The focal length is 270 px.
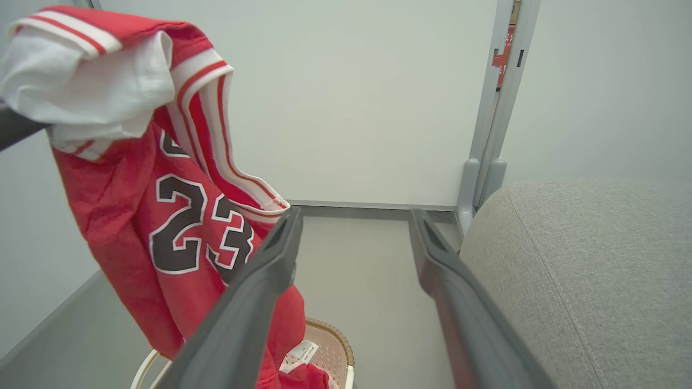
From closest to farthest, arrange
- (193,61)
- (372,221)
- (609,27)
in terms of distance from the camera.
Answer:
1. (193,61)
2. (609,27)
3. (372,221)

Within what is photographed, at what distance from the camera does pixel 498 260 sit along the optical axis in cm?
34.1

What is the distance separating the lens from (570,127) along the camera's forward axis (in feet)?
2.032

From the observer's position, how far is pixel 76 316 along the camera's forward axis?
2.088 feet

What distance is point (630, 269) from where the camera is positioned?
0.237 metres

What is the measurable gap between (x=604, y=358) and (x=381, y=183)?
619mm

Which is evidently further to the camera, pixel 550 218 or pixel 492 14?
pixel 492 14

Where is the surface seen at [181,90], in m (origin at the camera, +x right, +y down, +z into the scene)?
(-0.092, -0.058, 0.146)

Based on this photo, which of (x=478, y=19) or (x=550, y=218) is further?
(x=478, y=19)

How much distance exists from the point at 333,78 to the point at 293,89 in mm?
108

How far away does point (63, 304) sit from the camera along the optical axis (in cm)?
56.3

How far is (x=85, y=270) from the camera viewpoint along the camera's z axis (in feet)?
1.999

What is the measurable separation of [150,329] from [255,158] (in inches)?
26.84

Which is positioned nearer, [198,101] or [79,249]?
[198,101]

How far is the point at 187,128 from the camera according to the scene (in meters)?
0.155

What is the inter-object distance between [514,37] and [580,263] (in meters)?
0.514

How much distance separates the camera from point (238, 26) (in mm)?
617

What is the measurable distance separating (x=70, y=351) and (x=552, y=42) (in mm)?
1263

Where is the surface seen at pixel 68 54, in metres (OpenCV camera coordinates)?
(-0.126, -0.064, 0.113)

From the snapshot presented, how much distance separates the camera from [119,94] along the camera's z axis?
0.124 meters

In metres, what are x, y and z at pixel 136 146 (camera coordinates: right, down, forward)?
(-0.116, -0.026, 0.144)

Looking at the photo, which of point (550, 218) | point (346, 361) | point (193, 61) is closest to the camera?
point (193, 61)

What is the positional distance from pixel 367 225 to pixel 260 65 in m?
0.544
